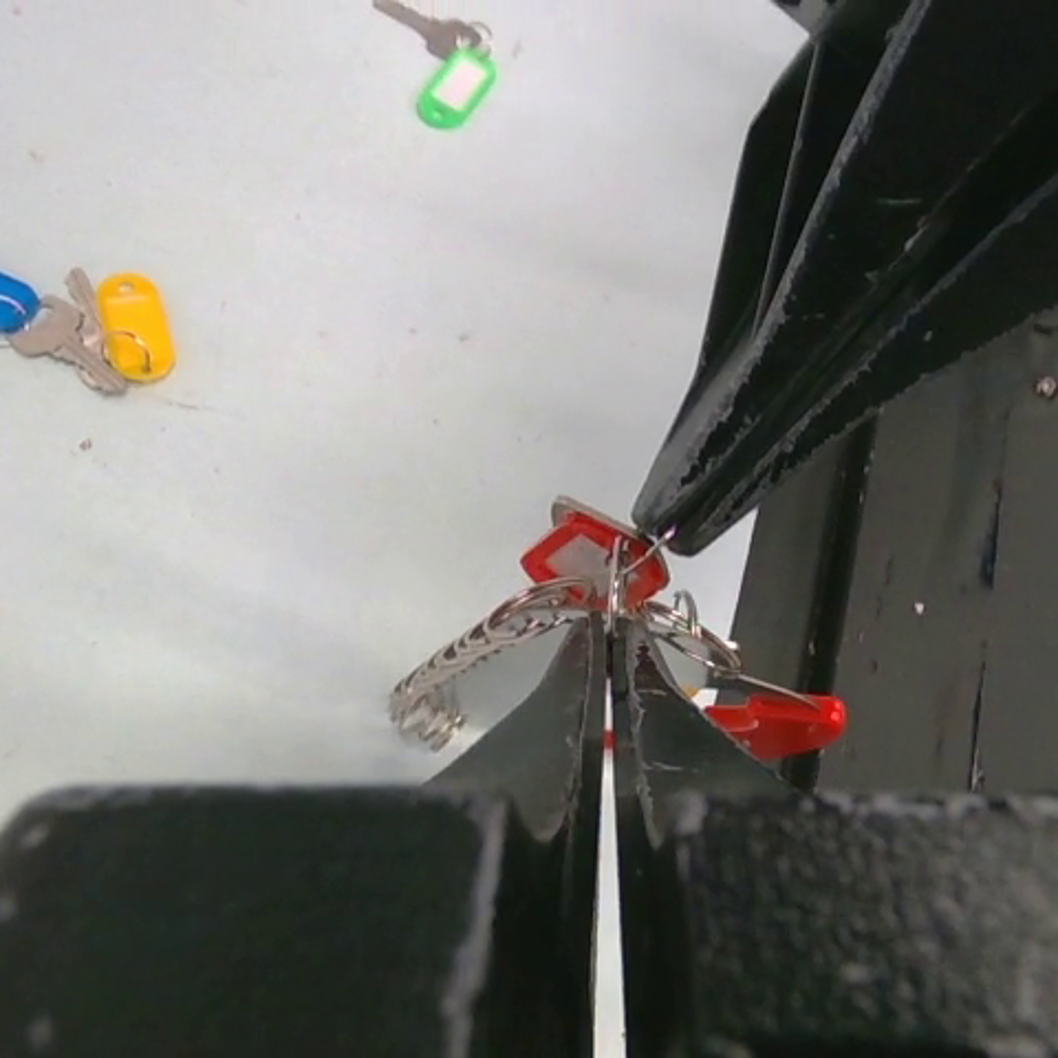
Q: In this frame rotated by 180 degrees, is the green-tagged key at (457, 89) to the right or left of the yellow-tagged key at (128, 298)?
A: left
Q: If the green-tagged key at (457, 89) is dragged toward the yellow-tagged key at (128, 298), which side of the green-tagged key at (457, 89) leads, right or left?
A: left
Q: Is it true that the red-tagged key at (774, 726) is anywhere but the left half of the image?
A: yes
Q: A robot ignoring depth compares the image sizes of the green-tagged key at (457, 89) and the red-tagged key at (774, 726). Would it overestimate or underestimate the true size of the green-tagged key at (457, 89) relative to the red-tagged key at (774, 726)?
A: underestimate
